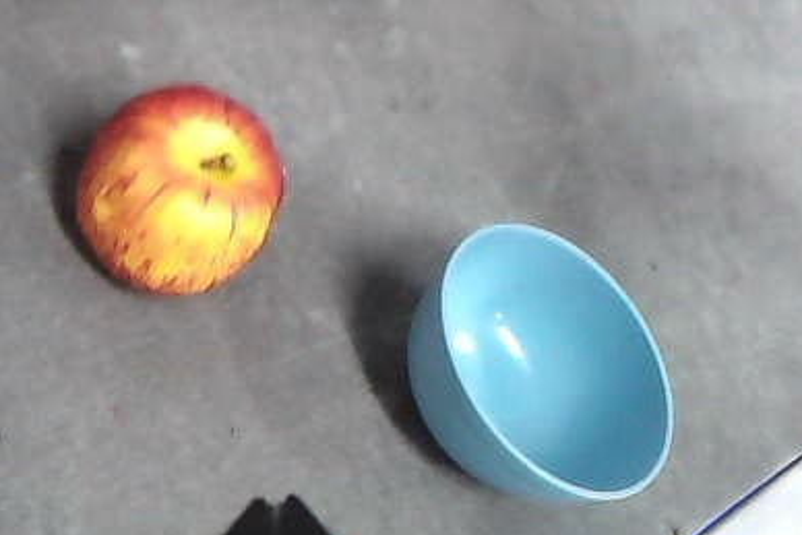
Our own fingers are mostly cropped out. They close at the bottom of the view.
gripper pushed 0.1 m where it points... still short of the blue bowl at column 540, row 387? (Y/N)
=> Y
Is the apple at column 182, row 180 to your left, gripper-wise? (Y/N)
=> Y
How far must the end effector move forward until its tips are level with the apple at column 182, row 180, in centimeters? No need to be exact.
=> approx. 21 cm
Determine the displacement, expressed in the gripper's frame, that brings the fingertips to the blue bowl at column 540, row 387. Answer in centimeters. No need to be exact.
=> right: 12 cm, down: 12 cm, forward: 29 cm
